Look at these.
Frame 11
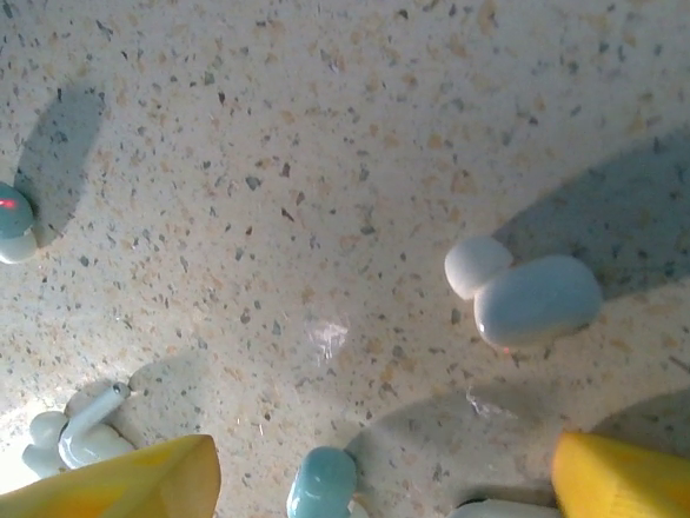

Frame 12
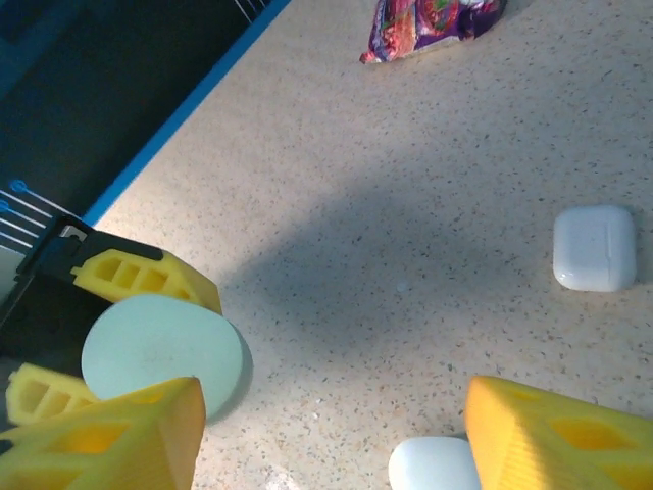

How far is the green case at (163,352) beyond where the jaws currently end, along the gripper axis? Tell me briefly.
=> Around 3.9 cm forward.
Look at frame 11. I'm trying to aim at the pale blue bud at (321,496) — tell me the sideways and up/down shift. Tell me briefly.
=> 1.5 cm left and 1.7 cm down, roughly.
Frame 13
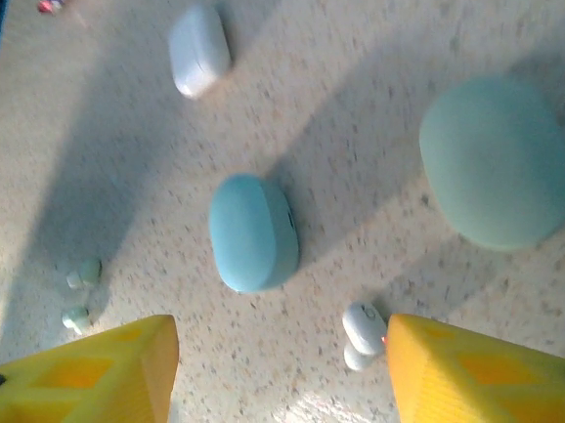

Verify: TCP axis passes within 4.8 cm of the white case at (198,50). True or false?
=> false
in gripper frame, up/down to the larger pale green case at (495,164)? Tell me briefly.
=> Should be 2.7 cm up.
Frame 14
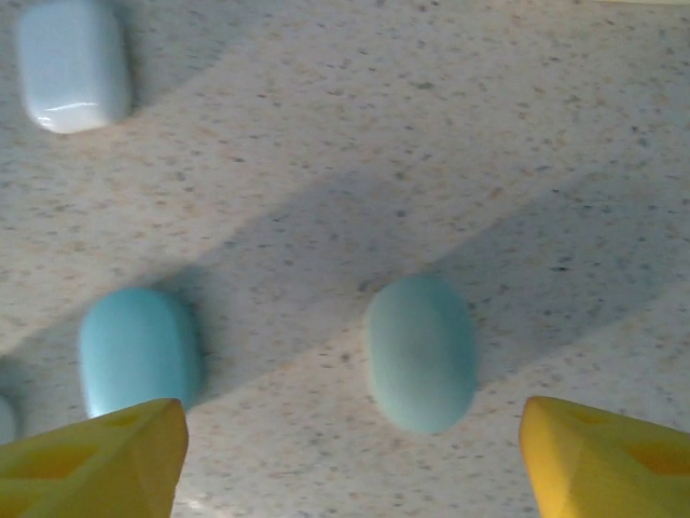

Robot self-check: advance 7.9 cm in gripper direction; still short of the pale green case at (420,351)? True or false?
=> false
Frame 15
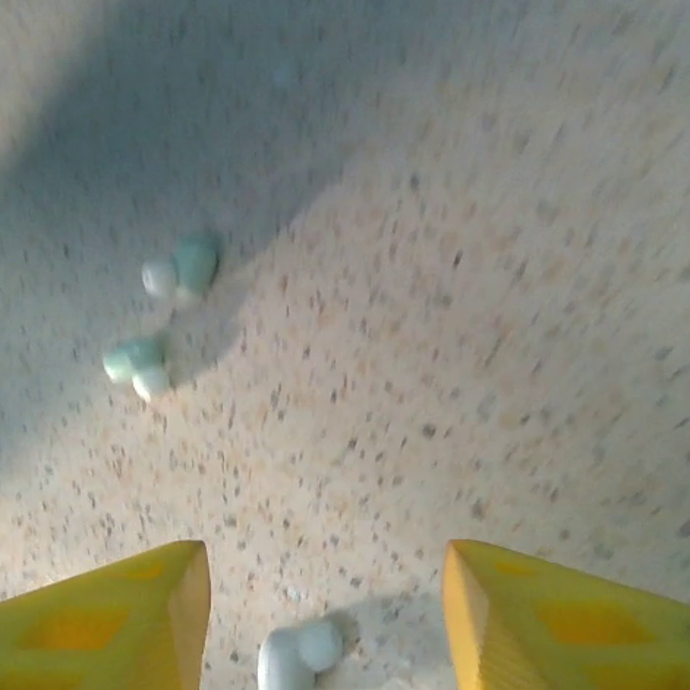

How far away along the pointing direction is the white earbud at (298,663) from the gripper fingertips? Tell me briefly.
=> Still 3.8 cm.
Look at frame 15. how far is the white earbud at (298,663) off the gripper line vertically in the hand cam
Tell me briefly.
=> Move 7.7 cm down.
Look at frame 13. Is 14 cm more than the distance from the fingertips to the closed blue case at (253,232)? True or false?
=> true
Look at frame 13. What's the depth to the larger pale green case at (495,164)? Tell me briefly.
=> Looks like 12.0 cm.
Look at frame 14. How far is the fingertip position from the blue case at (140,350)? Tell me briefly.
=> approx 10.4 cm
